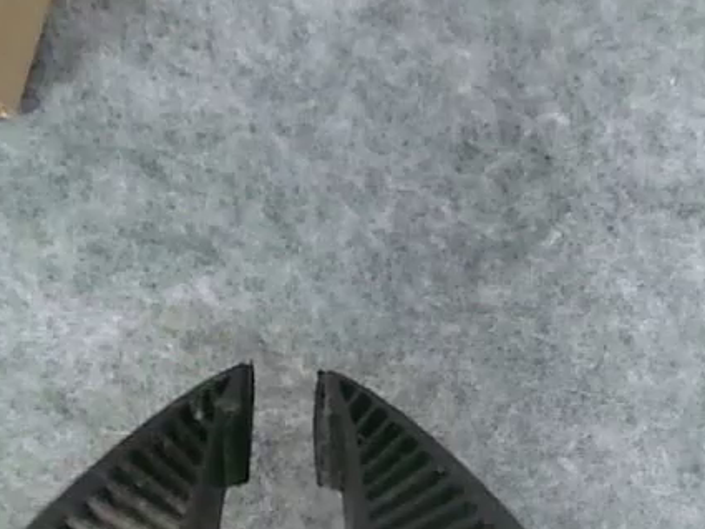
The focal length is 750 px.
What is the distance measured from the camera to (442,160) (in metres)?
0.148

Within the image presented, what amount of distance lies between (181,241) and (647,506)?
0.347ft

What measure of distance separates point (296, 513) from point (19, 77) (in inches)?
3.61

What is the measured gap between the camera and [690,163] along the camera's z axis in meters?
0.158

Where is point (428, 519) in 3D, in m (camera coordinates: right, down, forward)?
(0.009, 0.032, 0.093)

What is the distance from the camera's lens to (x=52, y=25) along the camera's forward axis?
0.137m

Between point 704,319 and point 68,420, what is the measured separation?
4.97 inches

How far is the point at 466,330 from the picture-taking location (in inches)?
5.77

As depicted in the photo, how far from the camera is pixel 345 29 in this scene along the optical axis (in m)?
0.147

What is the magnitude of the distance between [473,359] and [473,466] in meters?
0.021

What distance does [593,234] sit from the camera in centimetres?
15.3

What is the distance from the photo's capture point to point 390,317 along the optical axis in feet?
0.472

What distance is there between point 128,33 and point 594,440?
119 millimetres

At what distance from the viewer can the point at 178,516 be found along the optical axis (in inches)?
3.64

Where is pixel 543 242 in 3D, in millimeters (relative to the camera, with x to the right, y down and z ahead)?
(38, -4, 151)

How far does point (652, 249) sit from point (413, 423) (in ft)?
0.238

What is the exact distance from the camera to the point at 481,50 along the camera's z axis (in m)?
0.151

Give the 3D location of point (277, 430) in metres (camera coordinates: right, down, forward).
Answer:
(-0.014, 0.031, 0.139)
